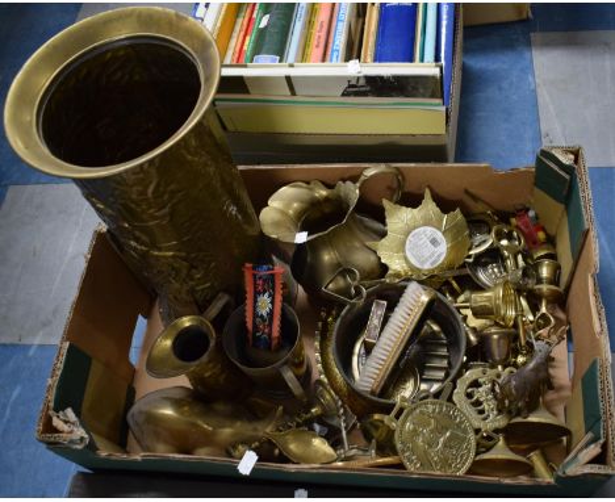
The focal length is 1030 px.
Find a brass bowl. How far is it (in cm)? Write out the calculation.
Location: (354, 329)
Opposite edges: (325, 371), (460, 318)
Size in the image = sqrt((460 - 325)**2 + (371 - 318)**2) = 145 px
Actual size ~ 16.3 cm
Distance from the camera = focal length * actual size / size in the image = 1030 * 16.3 / 145 = 115.8 cm
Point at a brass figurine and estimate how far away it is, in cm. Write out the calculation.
Location: (526, 383)
Opposite edges: (509, 411), (549, 343)
Size in the image = sqrt((549 - 509)**2 + (411 - 343)**2) = 79 px
Actual size ~ 8.3 cm
Distance from the camera = focal length * actual size / size in the image = 1030 * 8.3 / 79 = 108.2 cm
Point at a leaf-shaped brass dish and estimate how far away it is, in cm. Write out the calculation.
Location: (422, 239)
Opposite edges: (375, 247), (468, 233)
Size in the image = sqrt((468 - 375)**2 + (247 - 233)**2) = 94 px
Actual size ~ 11.0 cm
Distance from the camera = focal length * actual size / size in the image = 1030 * 11.0 / 94 = 120.5 cm
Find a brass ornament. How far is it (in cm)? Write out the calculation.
Location: (193, 423)
Opposite edges: (128, 419), (275, 426)
Size in the image = sqrt((275 - 128)**2 + (426 - 419)**2) = 147 px
Actual size ~ 15.9 cm
Distance from the camera = focal length * actual size / size in the image = 1030 * 15.9 / 147 = 111.4 cm
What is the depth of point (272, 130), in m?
1.332
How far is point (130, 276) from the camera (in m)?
1.262
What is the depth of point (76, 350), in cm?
113.0
